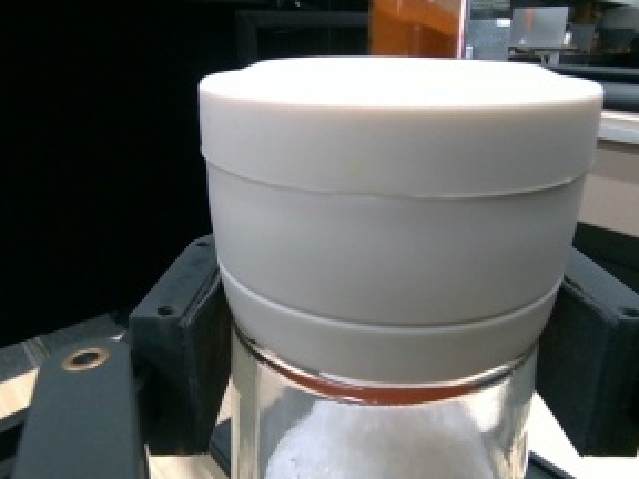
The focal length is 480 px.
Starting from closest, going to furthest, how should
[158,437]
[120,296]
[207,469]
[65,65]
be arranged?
[158,437]
[207,469]
[65,65]
[120,296]

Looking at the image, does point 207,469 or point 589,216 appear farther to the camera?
point 589,216

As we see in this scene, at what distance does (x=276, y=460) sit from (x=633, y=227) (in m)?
1.61

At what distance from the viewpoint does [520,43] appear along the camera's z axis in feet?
14.17

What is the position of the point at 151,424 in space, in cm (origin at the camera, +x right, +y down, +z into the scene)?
(-2.7, 3.0, 7.8)

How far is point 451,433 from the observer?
72 millimetres

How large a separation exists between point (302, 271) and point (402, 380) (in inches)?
0.84

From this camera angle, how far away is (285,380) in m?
0.07

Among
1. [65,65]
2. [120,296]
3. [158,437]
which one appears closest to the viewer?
[158,437]

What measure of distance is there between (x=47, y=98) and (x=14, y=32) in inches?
5.85

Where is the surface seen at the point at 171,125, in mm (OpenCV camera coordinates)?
(-407, -316, 1338)

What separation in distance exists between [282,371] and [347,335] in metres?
0.01

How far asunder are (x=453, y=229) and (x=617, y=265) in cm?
26.2

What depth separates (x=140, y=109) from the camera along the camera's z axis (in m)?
1.27

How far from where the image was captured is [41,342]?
1324 mm

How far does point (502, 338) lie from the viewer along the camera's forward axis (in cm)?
6.9

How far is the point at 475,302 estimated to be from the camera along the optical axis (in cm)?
6.4

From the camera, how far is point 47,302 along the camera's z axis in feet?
4.25

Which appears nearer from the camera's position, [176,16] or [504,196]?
[504,196]

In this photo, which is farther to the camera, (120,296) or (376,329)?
(120,296)

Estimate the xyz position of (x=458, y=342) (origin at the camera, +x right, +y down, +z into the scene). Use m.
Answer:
(0.019, 0.014, 0.066)

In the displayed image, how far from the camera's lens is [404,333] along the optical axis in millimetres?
64
